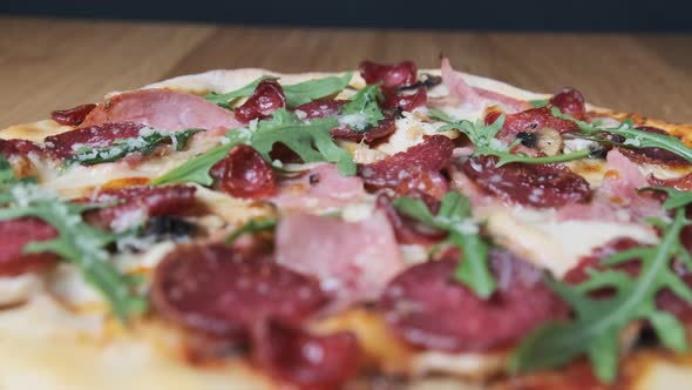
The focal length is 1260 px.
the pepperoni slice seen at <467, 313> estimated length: 5.4 centimetres.
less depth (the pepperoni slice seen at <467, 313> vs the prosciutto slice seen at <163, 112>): The pepperoni slice.
